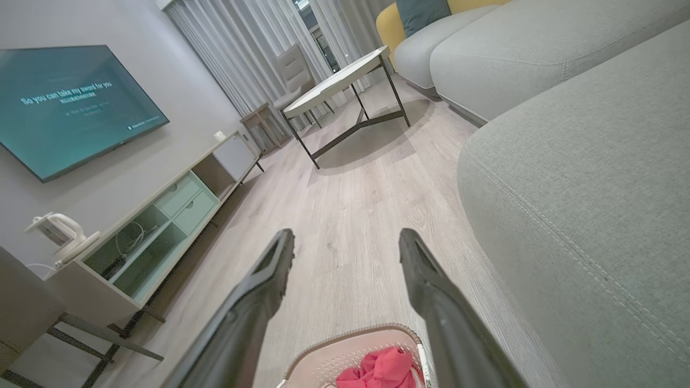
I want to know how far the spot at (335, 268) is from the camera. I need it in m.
0.97 m
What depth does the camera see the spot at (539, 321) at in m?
0.35 m
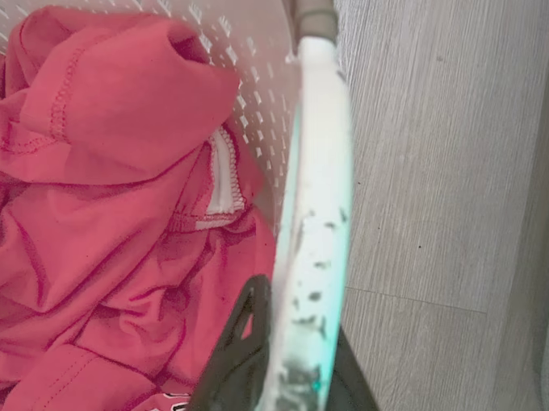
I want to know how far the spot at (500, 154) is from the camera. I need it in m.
0.44 m
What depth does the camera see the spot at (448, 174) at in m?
0.44 m
